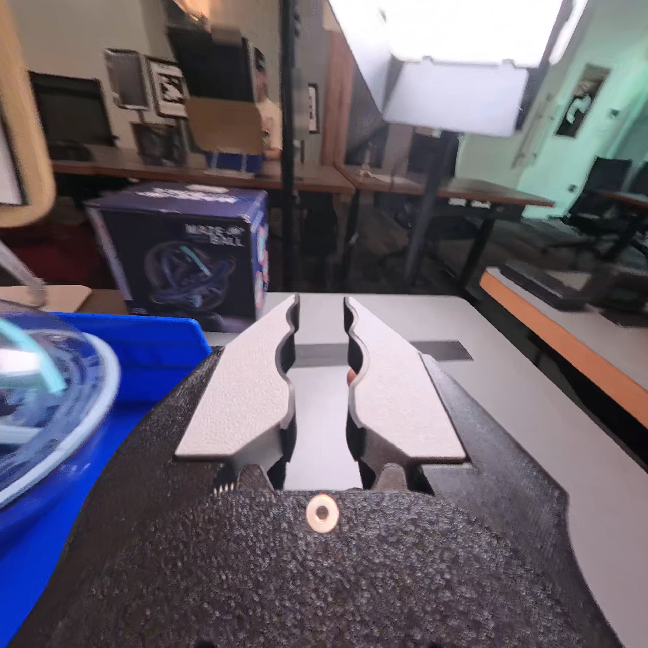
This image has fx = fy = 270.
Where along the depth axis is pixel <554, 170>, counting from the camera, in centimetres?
444.2cm.
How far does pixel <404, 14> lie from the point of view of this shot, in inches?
13.2in.
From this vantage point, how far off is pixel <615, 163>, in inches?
110.8in.
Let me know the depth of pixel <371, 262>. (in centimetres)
247.3cm.
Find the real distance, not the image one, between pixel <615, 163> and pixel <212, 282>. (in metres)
4.314m.
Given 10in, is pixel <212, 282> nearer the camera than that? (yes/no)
No.
